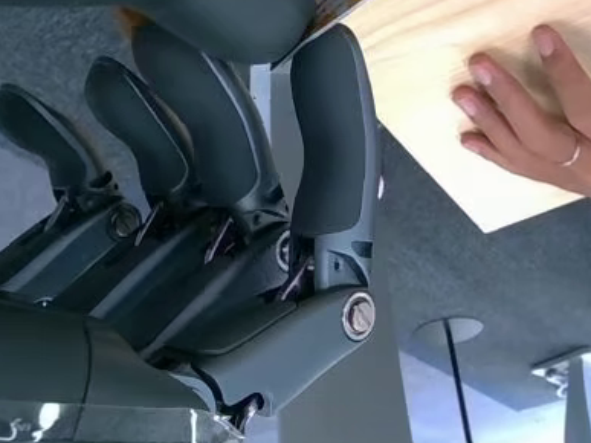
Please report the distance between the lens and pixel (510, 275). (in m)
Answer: 2.44 metres, roughly.
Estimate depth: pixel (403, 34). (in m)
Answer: Approximately 0.33 metres.
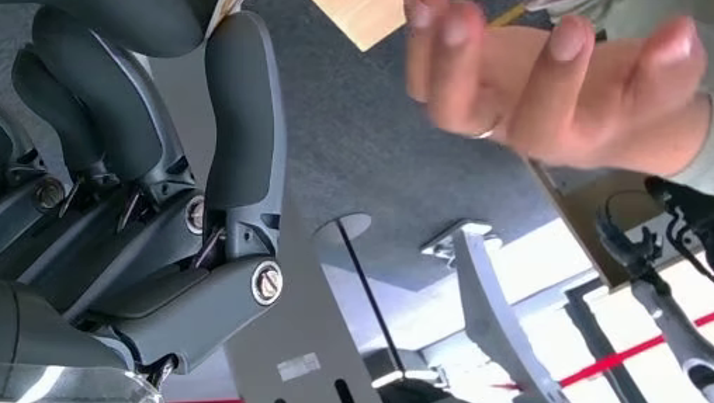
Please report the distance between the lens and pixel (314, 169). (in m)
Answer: 2.34 metres, roughly.
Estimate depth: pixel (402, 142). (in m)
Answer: Approximately 2.47 metres.
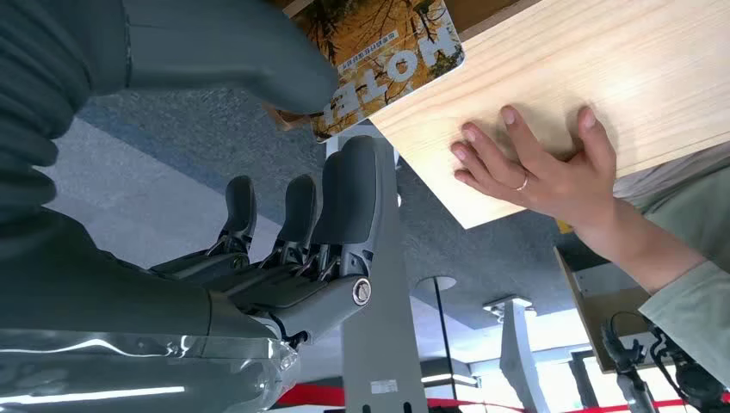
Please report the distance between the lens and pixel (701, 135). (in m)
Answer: 0.37 metres, roughly.
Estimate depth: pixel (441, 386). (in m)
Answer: Approximately 4.51 metres.
